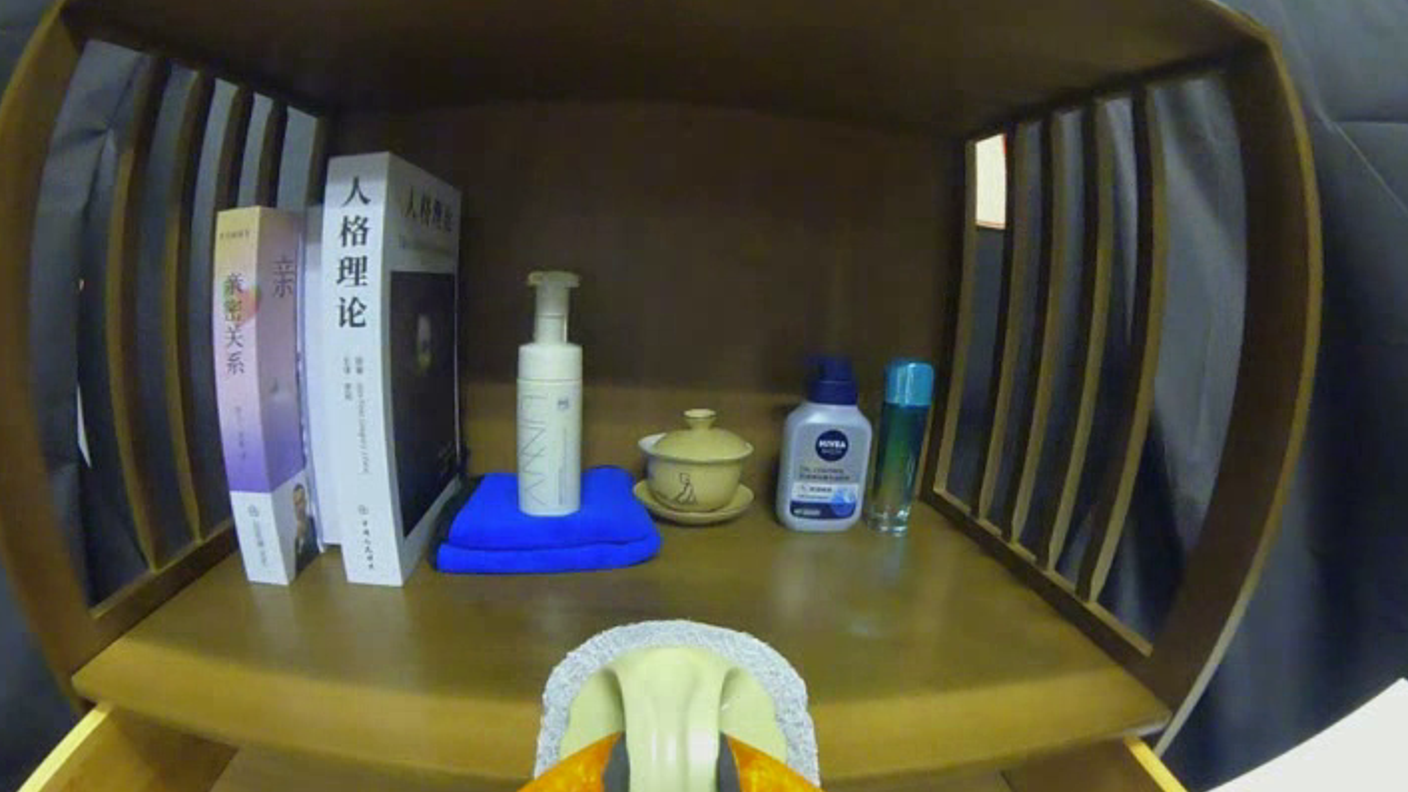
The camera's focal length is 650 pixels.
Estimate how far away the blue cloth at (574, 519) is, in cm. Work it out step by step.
Actual size ≈ 12.0 cm
Edge pixels: (449, 527), (646, 515)
Apparent size = sqrt((646 - 449)^2 + (527 - 515)^2) = 197 px
Distance = focal length * actual size / apparent size = 650 * 12.0 / 197 = 39.6 cm
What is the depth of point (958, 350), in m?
0.492
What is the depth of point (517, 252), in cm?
46.6
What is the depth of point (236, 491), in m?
0.301
